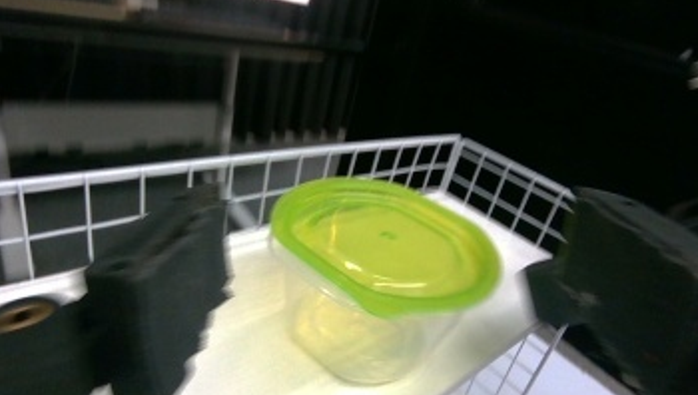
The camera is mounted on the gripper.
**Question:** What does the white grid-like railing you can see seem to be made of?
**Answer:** It seems to be made of white-coated metal wire.

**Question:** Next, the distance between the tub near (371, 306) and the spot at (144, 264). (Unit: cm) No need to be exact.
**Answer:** 11 cm

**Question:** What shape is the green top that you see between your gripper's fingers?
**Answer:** Oval

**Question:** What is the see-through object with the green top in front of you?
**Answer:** A food storage container

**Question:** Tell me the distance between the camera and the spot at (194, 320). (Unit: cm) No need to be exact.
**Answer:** 8 cm

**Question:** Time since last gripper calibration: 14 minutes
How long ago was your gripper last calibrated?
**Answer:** My gripper was last calibrated 14 minutes ago.

